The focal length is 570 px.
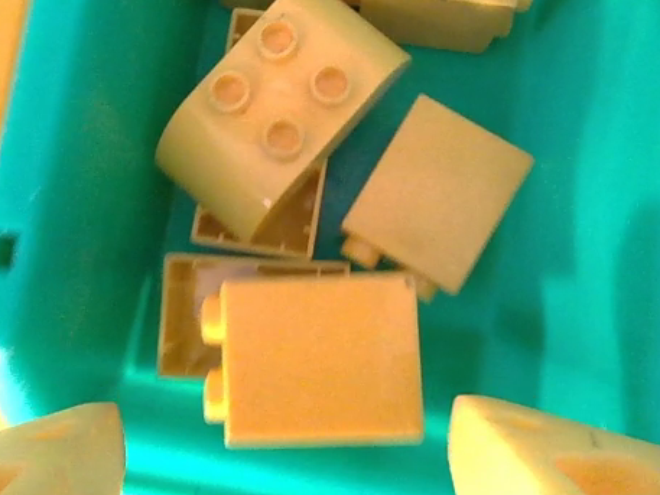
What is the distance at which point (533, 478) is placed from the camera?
0.225ft

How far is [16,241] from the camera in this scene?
9.3 centimetres

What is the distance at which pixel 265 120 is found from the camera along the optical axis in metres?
0.125

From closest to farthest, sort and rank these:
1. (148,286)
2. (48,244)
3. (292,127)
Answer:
(48,244)
(292,127)
(148,286)

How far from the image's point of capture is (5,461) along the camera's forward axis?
0.227 feet

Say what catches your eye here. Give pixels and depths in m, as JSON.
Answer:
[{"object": "green bin", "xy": [624, 84], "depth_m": 0.112}]

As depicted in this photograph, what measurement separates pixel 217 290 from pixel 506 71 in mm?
104

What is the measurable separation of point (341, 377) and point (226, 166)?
53 mm

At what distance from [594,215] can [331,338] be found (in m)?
0.058

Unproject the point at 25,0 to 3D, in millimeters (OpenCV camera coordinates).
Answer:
(-55, -45, 95)

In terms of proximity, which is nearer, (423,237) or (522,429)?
(522,429)

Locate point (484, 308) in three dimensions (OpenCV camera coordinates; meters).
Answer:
(0.044, 0.017, 0.166)

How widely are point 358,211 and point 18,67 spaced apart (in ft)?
0.260

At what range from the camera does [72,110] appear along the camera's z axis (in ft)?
0.318

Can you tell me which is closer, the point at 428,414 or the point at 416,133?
the point at 416,133

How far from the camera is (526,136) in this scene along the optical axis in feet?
0.513

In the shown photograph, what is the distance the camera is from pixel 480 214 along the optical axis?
0.137m

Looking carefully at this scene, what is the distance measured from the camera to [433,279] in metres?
0.137
